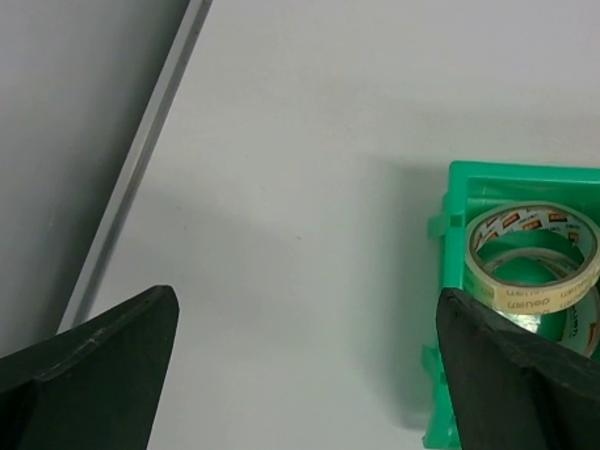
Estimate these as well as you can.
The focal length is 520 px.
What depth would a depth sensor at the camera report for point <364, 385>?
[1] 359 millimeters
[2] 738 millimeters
[1] 359 millimeters
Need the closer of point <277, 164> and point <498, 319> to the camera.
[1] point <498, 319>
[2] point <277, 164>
[1] point <498, 319>
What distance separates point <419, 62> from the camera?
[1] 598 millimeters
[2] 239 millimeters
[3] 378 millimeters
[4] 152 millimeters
[3] 378 millimeters
